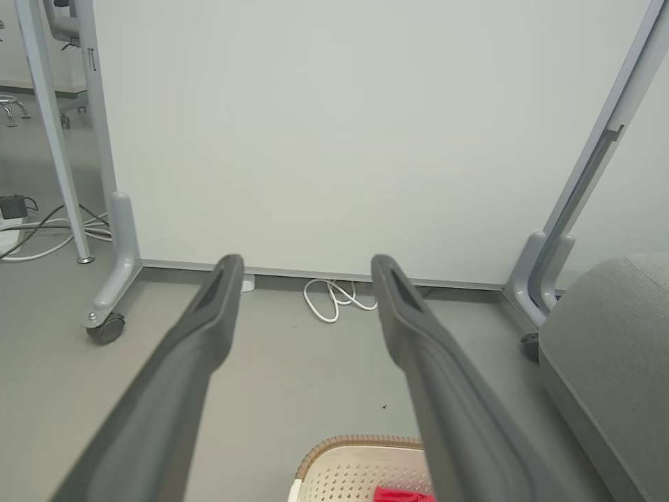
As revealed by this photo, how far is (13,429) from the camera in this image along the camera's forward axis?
486 mm

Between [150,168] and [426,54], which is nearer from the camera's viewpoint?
[426,54]

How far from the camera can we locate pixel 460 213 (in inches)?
30.49

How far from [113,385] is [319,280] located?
0.515m

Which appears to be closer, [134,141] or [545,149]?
[134,141]

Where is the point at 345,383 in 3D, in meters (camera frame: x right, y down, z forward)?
(0.021, 0.256, 0.662)

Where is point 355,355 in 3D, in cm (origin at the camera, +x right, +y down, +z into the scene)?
(4.4, 22.0, 72.6)

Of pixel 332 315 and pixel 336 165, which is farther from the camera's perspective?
pixel 332 315

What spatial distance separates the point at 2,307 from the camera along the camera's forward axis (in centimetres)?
67.2

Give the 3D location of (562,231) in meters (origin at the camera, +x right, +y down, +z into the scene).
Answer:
(0.549, -0.047, 0.830)

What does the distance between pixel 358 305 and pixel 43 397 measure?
64.7cm

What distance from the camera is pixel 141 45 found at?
541mm

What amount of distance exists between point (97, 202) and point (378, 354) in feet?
3.556

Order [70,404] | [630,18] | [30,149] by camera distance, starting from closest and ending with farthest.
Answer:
[70,404]
[630,18]
[30,149]

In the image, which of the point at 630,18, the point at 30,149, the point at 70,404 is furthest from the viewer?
the point at 30,149

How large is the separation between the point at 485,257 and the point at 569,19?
0.503 meters

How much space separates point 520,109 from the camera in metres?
0.661

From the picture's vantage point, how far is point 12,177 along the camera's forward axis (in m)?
1.205

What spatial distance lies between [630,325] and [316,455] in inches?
18.70

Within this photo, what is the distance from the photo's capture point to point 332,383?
2.165 ft

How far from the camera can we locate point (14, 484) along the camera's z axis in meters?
0.428

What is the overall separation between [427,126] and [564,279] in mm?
590

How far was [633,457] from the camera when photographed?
0.457 meters
